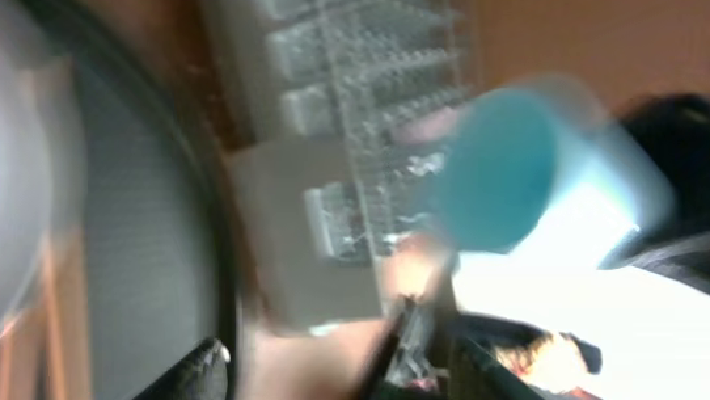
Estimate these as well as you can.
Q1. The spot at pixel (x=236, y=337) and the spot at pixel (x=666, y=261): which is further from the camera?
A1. The spot at pixel (x=236, y=337).

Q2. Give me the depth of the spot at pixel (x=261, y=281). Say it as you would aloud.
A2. Thirty-five centimetres.

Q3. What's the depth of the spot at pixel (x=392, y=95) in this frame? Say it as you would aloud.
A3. Fifty-three centimetres.

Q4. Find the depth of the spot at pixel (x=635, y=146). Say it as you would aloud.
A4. Twenty-two centimetres.

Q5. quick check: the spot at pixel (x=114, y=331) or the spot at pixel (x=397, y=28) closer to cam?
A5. The spot at pixel (x=114, y=331).

